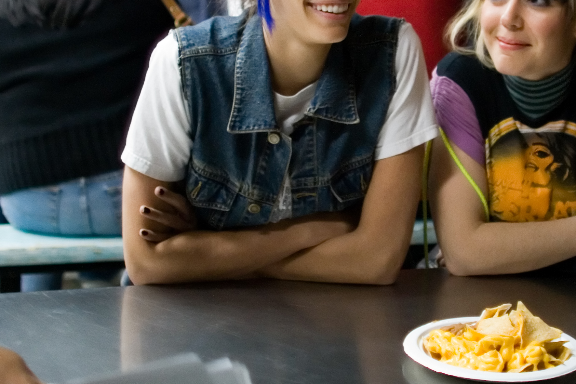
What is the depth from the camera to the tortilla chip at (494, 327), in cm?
167.5
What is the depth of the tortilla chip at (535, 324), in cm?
168.1
